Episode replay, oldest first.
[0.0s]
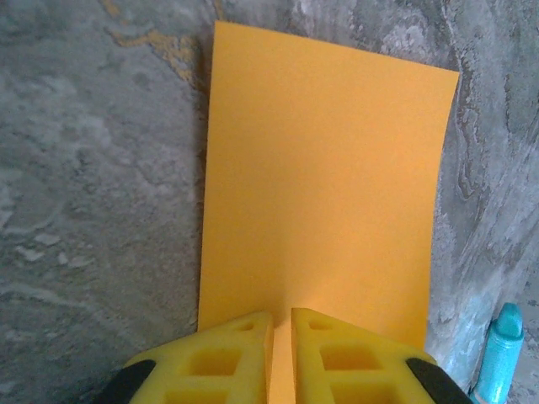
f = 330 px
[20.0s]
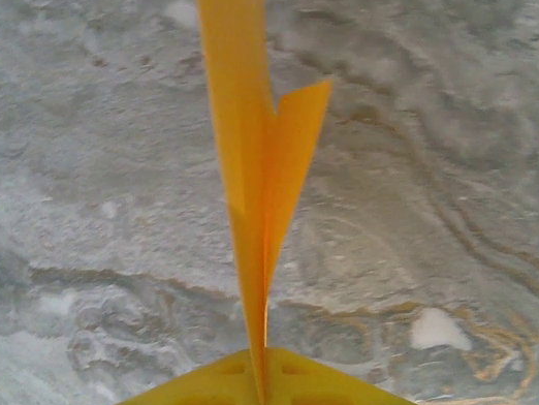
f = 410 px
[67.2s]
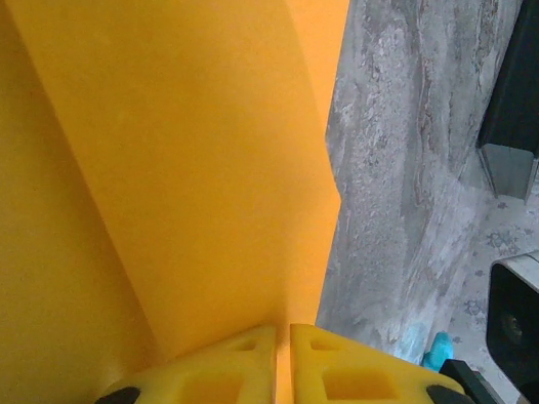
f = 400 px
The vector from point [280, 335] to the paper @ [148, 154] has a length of 5.9 cm.
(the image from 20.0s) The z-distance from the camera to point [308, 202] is 17.9 cm.
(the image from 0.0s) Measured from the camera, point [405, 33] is 9.2 cm away.
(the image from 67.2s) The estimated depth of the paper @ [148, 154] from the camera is 6.2 cm.
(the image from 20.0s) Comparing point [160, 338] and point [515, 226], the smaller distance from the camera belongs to point [515, 226].
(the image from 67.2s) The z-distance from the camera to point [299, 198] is 9.4 cm.
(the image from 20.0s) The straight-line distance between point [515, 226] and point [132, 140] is 18.2 cm.
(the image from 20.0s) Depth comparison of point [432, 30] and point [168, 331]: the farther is point [168, 331].
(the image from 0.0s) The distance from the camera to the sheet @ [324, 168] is 8.4 cm.
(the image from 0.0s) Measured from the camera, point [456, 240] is 18.7 cm away.
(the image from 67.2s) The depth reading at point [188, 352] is 8.1 cm.
